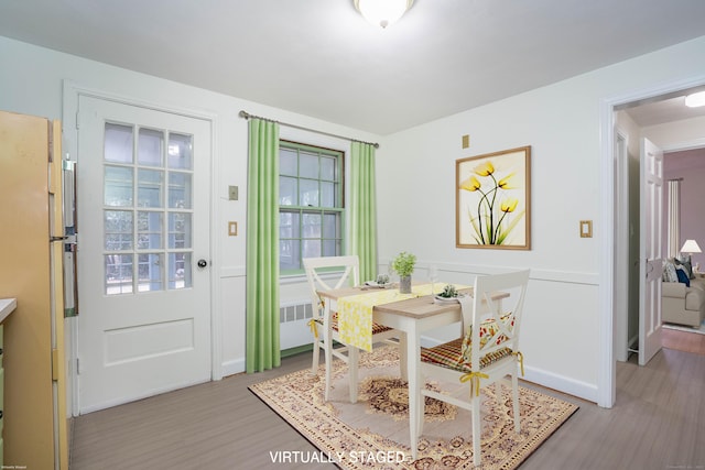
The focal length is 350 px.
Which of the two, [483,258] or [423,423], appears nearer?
[423,423]

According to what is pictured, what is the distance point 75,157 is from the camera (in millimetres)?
2352

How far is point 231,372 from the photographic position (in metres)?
3.03

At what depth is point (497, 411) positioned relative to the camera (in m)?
2.38

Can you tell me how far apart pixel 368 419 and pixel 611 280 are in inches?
77.7

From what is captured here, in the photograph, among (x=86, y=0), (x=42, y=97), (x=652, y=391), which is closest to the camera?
(x=86, y=0)

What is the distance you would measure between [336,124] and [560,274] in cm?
257

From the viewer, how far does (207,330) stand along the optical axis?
2.92 metres

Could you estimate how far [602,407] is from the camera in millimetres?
2457

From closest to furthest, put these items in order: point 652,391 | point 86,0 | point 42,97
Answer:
point 86,0 < point 42,97 < point 652,391

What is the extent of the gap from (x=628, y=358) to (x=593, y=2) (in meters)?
3.30

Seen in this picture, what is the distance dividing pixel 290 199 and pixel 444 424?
244 centimetres

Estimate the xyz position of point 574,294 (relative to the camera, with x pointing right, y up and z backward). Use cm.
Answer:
(170, -46, -269)

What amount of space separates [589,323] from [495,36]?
2124 mm

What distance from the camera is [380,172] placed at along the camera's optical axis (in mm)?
4230

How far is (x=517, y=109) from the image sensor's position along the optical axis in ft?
9.87

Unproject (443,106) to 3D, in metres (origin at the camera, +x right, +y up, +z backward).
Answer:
(0.85, 1.20, -3.27)

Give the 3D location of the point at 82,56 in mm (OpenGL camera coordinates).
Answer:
(-1820, 1201, -2355)

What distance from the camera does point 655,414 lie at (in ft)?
7.74

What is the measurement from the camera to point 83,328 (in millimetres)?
2387

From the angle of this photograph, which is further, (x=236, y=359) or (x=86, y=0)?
(x=236, y=359)

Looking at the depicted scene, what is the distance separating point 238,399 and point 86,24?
2591 millimetres

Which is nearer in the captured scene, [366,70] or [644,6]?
[644,6]
